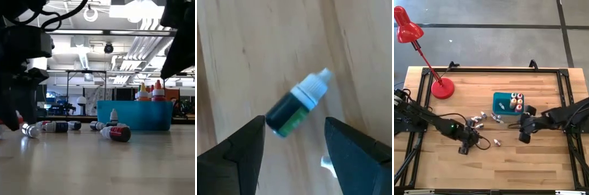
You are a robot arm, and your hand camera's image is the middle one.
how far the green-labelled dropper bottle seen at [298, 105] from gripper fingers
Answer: around 1.2 cm
